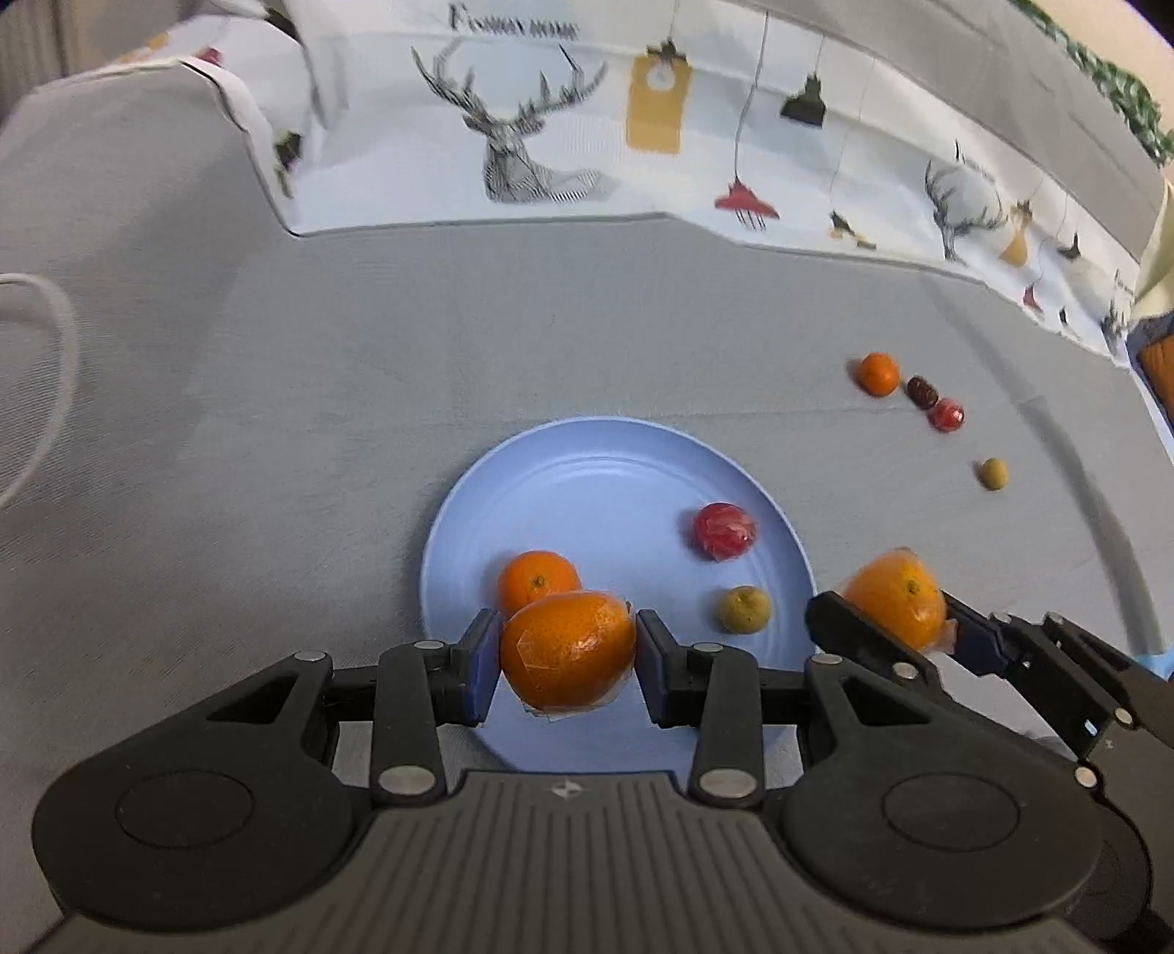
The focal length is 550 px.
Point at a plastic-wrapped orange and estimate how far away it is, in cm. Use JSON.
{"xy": [569, 650], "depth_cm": 12.4}
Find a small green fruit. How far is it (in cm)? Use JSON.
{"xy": [743, 607], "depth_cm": 25.6}
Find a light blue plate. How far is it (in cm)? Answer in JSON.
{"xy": [588, 470], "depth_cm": 29.1}
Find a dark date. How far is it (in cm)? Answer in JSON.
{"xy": [921, 391], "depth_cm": 39.9}
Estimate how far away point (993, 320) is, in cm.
51.3
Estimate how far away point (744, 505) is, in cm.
29.1
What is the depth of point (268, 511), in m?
0.239
